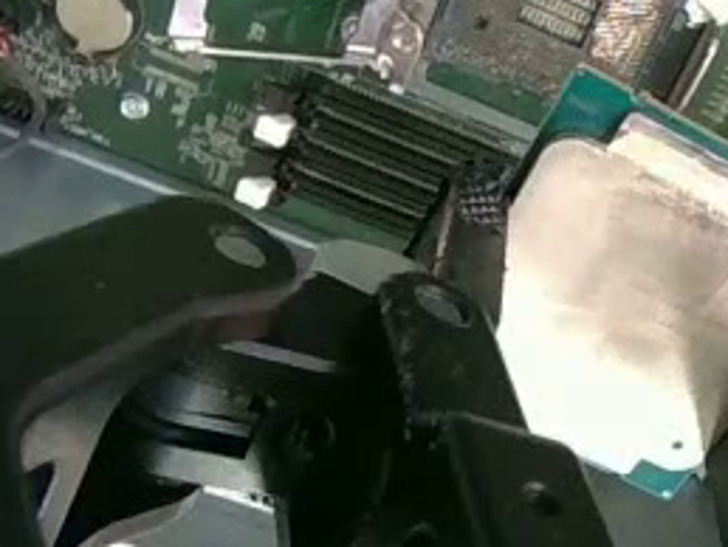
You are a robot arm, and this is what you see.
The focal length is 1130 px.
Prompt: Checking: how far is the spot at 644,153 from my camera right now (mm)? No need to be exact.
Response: 137mm

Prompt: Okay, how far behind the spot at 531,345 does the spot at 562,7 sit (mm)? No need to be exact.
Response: 158mm

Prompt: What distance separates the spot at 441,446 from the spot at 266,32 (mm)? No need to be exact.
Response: 248mm

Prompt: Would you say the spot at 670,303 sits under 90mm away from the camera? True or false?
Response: False

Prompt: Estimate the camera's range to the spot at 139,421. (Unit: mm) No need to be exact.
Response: 105mm

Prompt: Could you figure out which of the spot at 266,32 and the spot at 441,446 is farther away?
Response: The spot at 266,32

